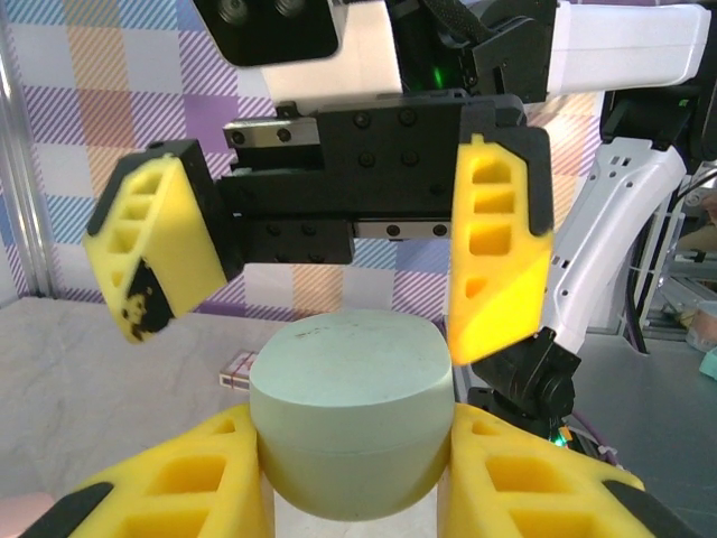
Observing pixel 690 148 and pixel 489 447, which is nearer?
pixel 489 447

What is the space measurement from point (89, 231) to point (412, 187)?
11.2 cm

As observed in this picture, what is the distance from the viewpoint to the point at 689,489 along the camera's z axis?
1.412ft

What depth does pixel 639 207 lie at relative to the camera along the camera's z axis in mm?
380

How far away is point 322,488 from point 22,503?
1.374 feet

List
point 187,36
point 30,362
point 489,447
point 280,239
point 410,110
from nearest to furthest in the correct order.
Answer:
point 489,447, point 410,110, point 280,239, point 30,362, point 187,36

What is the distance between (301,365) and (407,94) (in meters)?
0.118

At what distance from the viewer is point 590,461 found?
6.6 cm

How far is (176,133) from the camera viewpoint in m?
0.705

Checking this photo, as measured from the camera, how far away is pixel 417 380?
0.073 m

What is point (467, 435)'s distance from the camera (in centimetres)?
7.4

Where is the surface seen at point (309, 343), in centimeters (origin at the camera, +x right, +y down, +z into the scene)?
(-0.9, 1.5, 9.0)

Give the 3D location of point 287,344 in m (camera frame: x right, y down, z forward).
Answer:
(-0.013, 0.015, 0.091)

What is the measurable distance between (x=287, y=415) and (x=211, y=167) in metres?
0.712

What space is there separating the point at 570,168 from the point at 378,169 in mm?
607

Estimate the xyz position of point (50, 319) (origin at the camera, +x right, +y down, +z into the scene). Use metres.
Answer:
(-0.470, 0.077, 0.680)

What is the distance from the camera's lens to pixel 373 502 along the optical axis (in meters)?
0.072

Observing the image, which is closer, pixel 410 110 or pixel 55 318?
pixel 410 110

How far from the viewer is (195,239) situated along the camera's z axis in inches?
6.37

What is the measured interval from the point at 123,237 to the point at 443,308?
66.7 cm

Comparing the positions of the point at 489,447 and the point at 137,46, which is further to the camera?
the point at 137,46

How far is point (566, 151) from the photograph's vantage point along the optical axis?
25.81 inches

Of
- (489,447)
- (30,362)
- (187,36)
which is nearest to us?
(489,447)
